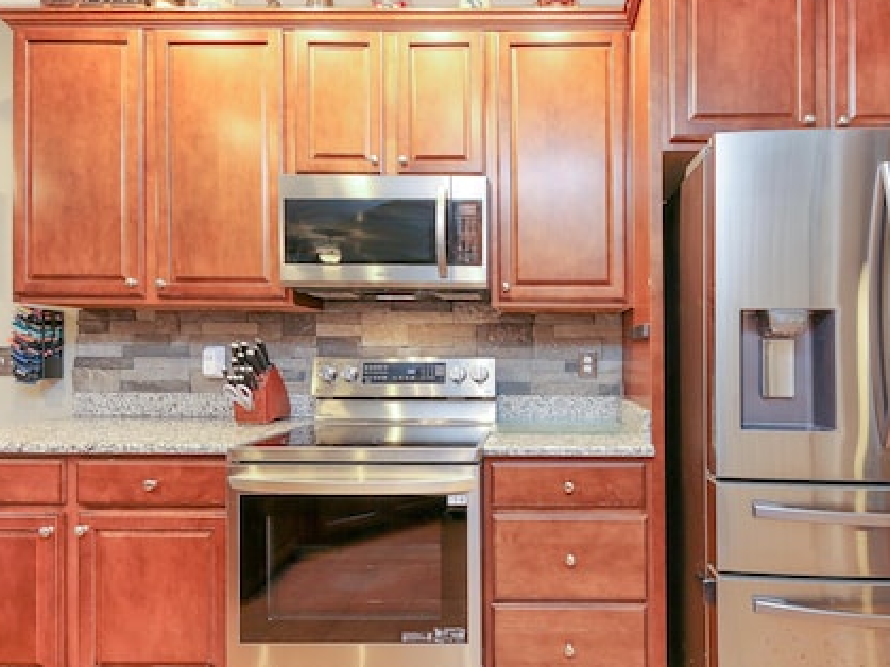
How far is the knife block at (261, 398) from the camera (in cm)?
286.5
